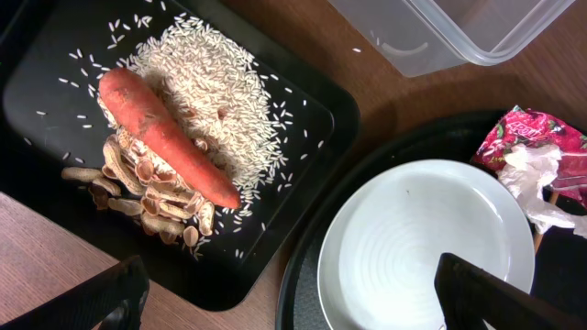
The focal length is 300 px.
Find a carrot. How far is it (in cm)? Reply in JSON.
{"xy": [165, 137], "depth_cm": 20.6}
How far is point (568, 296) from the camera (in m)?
0.281
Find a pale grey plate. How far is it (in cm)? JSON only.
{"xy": [422, 247], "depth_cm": 26.4}
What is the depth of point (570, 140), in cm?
24.5
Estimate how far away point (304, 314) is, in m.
0.259
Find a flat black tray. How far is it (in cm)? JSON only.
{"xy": [55, 55], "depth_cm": 22.8}
